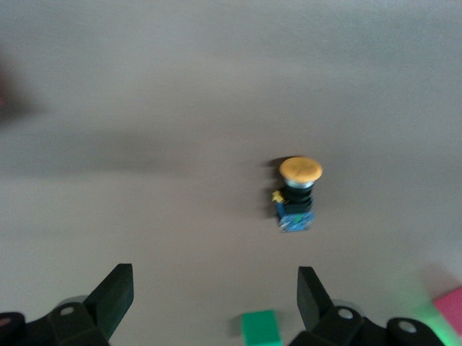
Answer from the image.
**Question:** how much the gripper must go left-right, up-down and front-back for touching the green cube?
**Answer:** right by 2.0 in; down by 7.2 in; forward by 8.7 in

